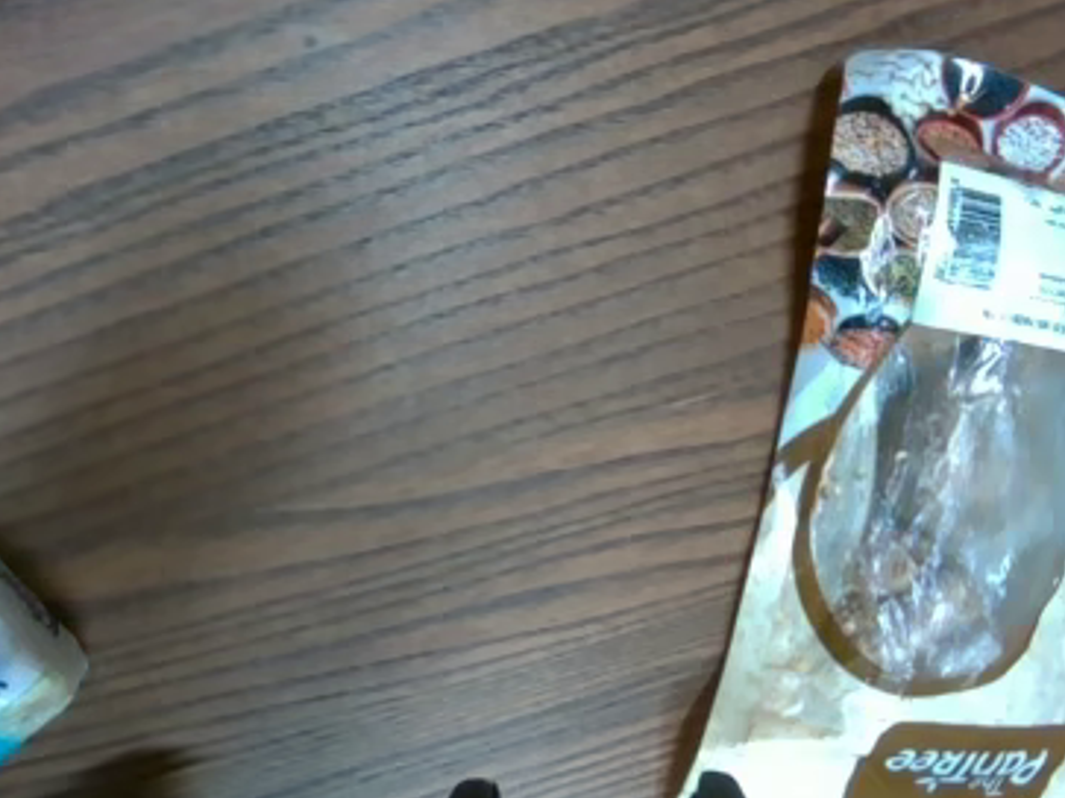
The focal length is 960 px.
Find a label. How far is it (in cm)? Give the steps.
Pixel: (1016, 250)
Edges: (998, 339), (1034, 188)
Apparent size = sqrt((1034 - 998)^2 + (339 - 188)^2) = 155 px
True size ≈ 3.9 cm
Distance from the camera = focal length * true size / apparent size = 960 * 3.9 / 155 = 24.2 cm
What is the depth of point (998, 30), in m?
0.251
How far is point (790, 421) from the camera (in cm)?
25.6
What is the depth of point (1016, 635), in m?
0.280
